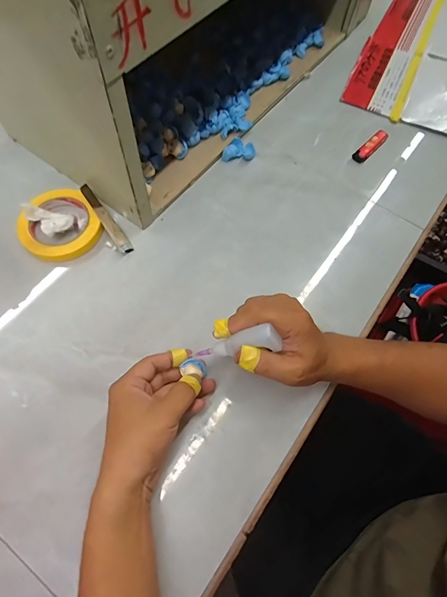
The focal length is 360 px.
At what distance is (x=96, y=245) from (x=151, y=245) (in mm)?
72

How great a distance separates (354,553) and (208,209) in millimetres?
462

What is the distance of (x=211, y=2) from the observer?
0.352 meters

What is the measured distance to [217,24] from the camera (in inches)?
25.70

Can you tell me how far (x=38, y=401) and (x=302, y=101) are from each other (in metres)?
0.601

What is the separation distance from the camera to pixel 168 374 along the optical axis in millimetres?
395

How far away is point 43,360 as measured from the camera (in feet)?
1.384

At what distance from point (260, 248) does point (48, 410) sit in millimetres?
326

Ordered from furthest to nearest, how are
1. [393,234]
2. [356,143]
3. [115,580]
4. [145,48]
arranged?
[356,143]
[393,234]
[145,48]
[115,580]

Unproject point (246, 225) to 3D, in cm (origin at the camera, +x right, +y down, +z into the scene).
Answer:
(3.3, -10.5, 51.1)

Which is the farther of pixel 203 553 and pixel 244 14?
pixel 244 14

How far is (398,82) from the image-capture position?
628 mm

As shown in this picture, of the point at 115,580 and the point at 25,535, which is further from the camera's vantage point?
the point at 25,535

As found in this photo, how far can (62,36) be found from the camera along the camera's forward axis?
0.292 metres

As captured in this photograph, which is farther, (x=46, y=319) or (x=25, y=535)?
(x=46, y=319)

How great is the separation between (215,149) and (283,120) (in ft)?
0.432

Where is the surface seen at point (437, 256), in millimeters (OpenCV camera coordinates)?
(565, -111, 945)

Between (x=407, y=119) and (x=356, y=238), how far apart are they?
0.867 feet

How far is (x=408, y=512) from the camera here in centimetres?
40.1

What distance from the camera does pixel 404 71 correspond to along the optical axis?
0.636 m

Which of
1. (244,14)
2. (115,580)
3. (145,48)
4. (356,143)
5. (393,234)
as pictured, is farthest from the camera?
(244,14)

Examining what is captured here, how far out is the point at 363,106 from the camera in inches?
23.90

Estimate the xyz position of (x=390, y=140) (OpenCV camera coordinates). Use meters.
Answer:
(0.270, -0.255, 0.578)
